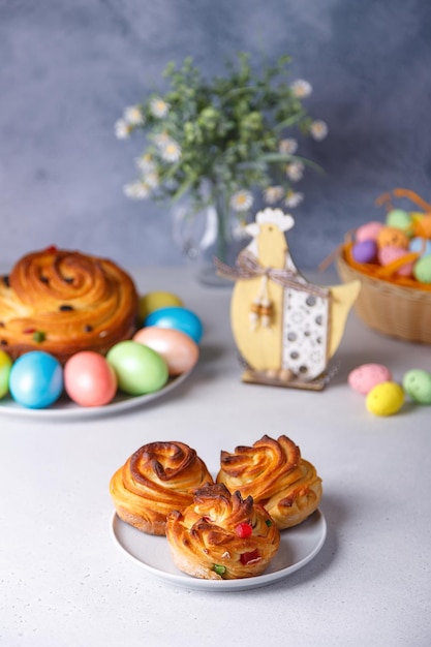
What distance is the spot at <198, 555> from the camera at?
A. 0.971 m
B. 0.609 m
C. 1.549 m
A.
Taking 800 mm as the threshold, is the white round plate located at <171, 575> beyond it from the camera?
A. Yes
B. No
A.
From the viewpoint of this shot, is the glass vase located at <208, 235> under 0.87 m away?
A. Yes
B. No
B.
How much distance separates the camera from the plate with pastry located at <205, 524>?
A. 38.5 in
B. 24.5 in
A.
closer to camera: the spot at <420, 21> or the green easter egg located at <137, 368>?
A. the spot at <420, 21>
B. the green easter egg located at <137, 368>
B.
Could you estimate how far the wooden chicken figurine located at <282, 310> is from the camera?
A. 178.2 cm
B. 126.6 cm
B.
